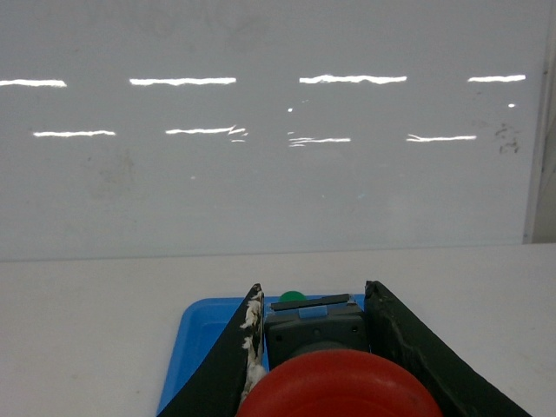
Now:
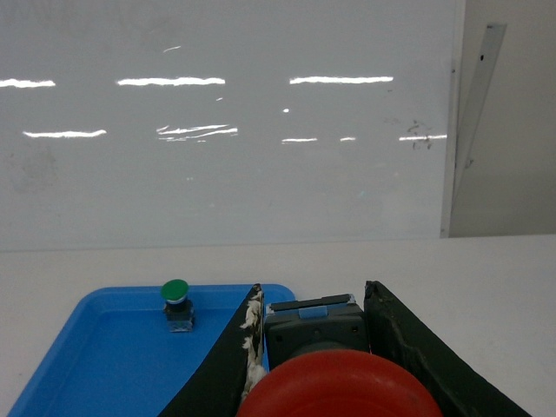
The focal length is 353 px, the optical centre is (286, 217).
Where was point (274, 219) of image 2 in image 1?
[355, 224]
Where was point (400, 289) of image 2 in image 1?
[500, 298]
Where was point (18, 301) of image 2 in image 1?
[109, 311]
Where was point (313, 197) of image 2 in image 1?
[395, 202]
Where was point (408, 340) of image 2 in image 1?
on the gripper
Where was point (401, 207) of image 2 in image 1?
[484, 212]
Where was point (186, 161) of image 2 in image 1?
[268, 164]
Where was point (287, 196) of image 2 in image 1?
[370, 201]
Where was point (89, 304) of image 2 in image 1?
[191, 316]
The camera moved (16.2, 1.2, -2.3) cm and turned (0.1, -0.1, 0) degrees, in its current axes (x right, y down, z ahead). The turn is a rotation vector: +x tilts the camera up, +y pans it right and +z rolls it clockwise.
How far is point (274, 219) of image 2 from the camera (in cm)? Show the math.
Match in image 1: (355, 224)
Lens distortion: small
With the camera's turn undone = (355, 224) rotated by (-0.1, 0.1, 0) degrees = (356, 225)
Parallax in x = 356 - 274 = 82 px
Pixels from centre = 356 - 286 = 70 px
Depth = (focal length × move right - pixels from centre × move ahead) / parallax = (353 × 16.2 - 70 × (-2.3)) / 82 = (5718.6 - (-161)) / 82 = 5879.6 / 82 = 71.7 cm
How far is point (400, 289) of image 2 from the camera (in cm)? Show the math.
Match in image 1: (500, 298)
Lens distortion: small
With the camera's turn undone = (500, 298) rotated by (-0.1, 0.1, 0) degrees = (501, 299)
Parallax in x = 501 - 400 = 101 px
Pixels from centre = 501 - 286 = 215 px
Depth = (focal length × move right - pixels from centre × move ahead) / parallax = (353 × 16.2 - 215 × (-2.3)) / 101 = (5718.6 - (-494.5)) / 101 = 6213.1 / 101 = 61.5 cm
